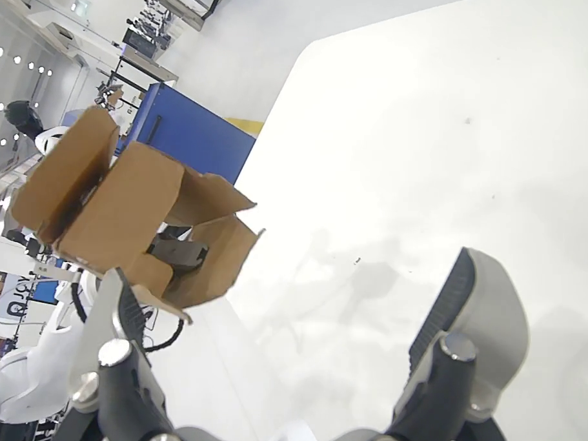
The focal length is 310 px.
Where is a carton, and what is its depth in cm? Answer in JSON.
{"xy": [101, 213], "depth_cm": 17.3}
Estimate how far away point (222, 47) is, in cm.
380.9
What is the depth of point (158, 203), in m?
0.19
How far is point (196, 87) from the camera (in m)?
4.08
